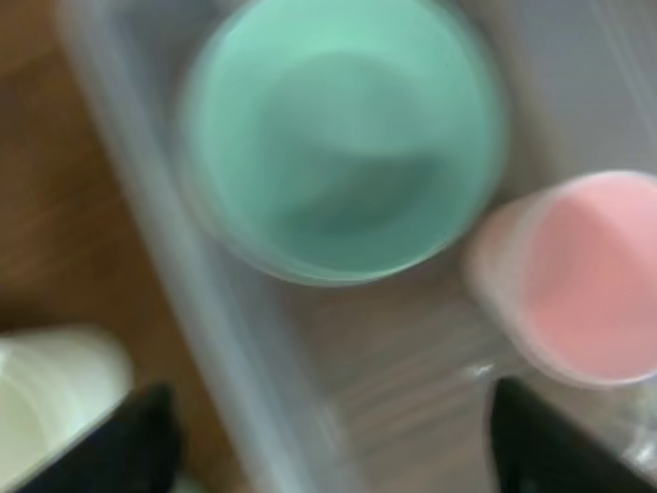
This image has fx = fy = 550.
[request] Swinging the camera right or left would put the pink cup farther from the centre of view. Which is it?
[reply] left
[request] If this photo were mirrored left to right, would the pink cup end up on the right half?
[reply] no
